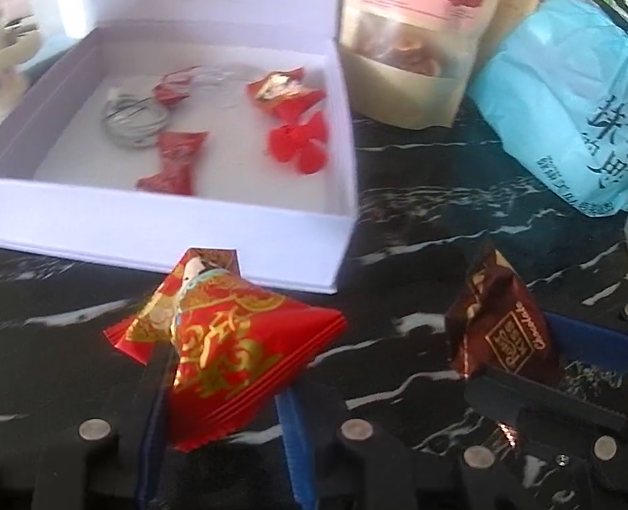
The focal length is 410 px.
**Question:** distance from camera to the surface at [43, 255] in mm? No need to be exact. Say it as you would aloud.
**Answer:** two hundred eleven millimetres

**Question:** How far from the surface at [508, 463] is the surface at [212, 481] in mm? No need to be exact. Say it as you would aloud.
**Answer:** one hundred fifty-four millimetres

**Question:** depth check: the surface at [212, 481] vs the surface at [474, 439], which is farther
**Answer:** the surface at [474, 439]

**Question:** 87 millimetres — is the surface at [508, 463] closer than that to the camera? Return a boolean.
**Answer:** false

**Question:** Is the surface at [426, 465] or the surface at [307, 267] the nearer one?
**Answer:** the surface at [426, 465]

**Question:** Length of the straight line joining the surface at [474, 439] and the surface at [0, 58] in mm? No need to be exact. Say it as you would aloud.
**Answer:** three hundred sixty-seven millimetres

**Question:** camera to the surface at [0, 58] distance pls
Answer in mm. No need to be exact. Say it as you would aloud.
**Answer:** one hundred eighty-eight millimetres

